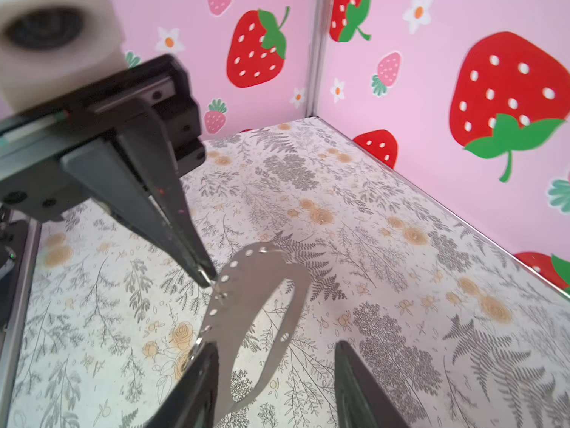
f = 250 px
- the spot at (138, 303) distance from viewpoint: 35.1 cm
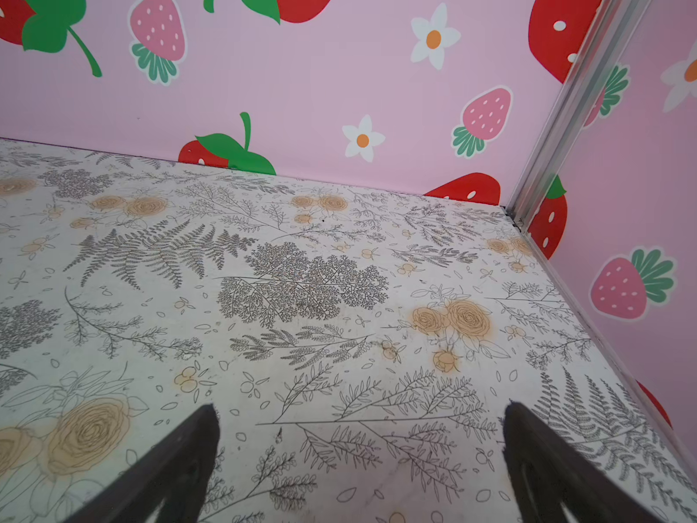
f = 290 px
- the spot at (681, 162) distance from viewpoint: 25.5 cm
